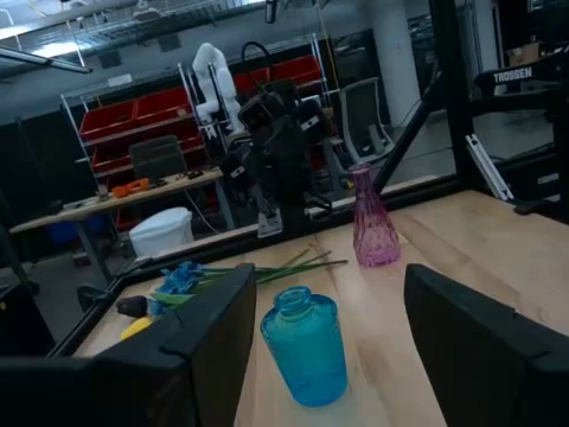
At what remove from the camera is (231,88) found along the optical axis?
8.298ft

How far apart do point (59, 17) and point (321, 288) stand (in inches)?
184.59

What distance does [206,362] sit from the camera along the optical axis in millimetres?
65

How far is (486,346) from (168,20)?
16.446ft

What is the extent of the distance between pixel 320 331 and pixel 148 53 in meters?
4.902

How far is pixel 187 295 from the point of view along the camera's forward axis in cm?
55.8

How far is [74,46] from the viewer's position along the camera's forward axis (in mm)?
4331

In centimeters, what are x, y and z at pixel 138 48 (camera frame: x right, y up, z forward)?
(-168.5, 191.1, 451.6)

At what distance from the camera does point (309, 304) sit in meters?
0.326

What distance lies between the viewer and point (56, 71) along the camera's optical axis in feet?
14.601

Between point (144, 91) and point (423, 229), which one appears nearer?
point (423, 229)

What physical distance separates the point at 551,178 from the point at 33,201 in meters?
4.340

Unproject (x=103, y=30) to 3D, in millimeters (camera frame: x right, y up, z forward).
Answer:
(-1950, 1983, 4241)

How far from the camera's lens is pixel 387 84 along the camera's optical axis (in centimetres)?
473.2

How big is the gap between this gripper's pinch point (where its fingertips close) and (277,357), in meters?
0.240

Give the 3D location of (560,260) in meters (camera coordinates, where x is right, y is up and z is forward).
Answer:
(0.328, -0.056, 0.436)

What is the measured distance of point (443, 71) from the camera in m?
0.691

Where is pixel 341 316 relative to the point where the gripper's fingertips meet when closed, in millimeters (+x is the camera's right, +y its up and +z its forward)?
(54, -104, 351)

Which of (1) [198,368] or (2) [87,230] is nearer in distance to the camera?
(1) [198,368]

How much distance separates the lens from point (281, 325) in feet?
1.054

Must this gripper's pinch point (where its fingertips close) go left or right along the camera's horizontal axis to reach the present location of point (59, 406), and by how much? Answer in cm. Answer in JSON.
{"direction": "left", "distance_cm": 3.7}

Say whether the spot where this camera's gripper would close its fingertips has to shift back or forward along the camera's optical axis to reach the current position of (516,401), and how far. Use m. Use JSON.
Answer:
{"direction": "back", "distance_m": 0.049}

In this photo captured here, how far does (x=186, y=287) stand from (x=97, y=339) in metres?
0.153

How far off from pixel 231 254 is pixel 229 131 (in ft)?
6.610

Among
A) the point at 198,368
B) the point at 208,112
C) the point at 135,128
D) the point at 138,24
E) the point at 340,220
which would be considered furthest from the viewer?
the point at 138,24

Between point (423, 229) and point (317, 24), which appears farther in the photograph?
point (317, 24)

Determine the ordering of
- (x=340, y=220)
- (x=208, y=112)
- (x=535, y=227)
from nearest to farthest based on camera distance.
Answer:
(x=535, y=227) < (x=340, y=220) < (x=208, y=112)
